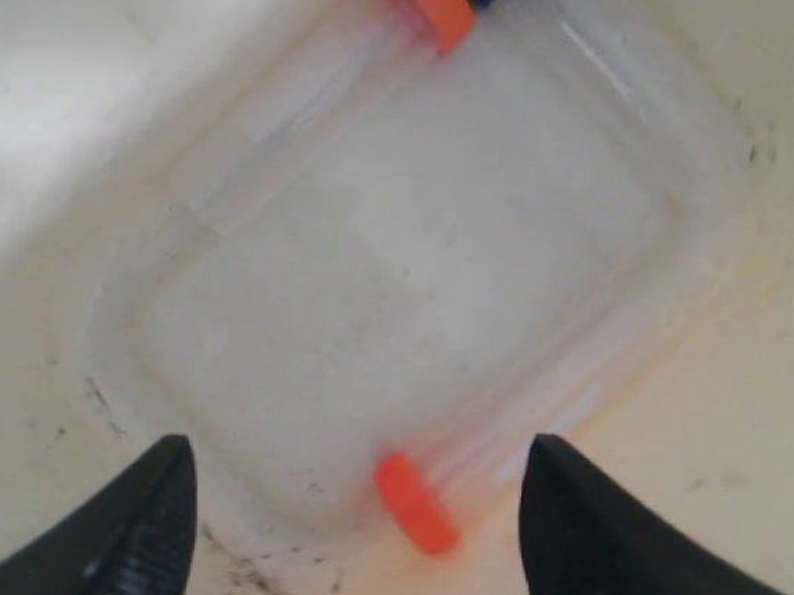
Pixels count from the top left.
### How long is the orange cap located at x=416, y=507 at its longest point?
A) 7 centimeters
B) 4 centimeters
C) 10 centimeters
B

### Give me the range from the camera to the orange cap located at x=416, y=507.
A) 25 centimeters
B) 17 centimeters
A

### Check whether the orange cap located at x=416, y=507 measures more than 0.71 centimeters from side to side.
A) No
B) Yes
B

